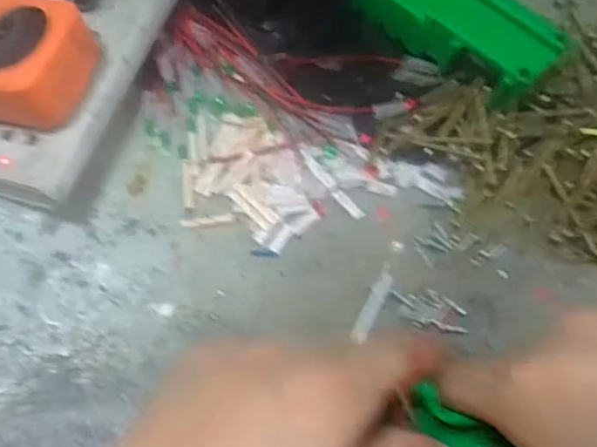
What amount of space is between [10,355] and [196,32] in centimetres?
22.0

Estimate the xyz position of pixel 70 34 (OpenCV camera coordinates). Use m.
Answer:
(-0.113, -0.093, 0.272)

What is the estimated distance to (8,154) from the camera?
0.923 feet

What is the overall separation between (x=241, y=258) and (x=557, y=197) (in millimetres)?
182

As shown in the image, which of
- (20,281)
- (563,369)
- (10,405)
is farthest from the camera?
(20,281)

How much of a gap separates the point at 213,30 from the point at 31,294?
0.191m

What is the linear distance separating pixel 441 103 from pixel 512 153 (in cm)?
4.9

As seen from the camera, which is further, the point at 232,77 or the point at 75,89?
the point at 232,77

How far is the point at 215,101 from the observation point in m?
0.346

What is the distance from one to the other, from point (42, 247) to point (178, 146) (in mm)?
98

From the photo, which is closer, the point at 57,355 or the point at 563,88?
the point at 57,355

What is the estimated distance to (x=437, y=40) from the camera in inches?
13.98

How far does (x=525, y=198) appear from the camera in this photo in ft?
1.169

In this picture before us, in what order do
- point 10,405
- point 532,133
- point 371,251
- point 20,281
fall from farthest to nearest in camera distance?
point 532,133 > point 371,251 > point 20,281 > point 10,405

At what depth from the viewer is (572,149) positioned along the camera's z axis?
1.190 feet

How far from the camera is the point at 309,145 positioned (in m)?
0.343

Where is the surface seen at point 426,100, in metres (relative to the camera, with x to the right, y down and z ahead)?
(0.071, -0.071, 0.363)

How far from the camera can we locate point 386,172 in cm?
35.1

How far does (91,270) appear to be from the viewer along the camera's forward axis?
29.8cm

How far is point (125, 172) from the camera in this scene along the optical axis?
0.324 m

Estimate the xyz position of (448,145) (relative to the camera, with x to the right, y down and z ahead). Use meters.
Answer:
(0.083, -0.044, 0.359)

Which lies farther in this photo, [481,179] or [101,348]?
[481,179]

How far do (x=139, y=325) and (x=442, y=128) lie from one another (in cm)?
20.7
